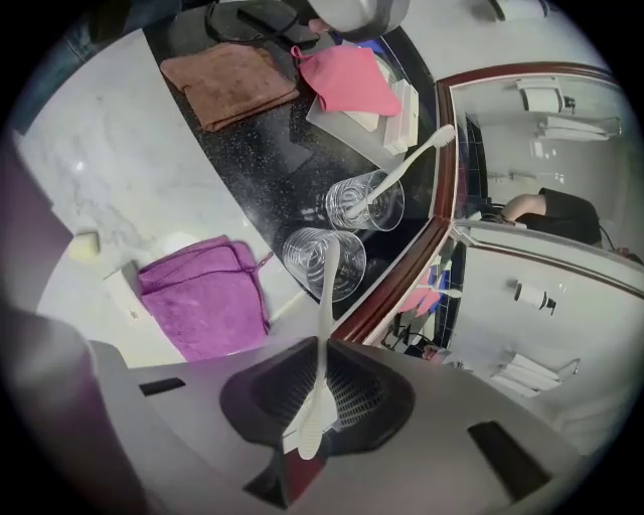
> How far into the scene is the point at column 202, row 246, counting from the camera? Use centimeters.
15.9 cm
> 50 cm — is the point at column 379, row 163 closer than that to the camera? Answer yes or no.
Yes
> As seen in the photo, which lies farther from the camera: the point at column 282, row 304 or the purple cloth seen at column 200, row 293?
The point at column 282, row 304
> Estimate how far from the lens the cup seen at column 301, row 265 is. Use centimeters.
19.0 cm
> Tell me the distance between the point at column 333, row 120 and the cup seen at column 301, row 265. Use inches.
8.1 in
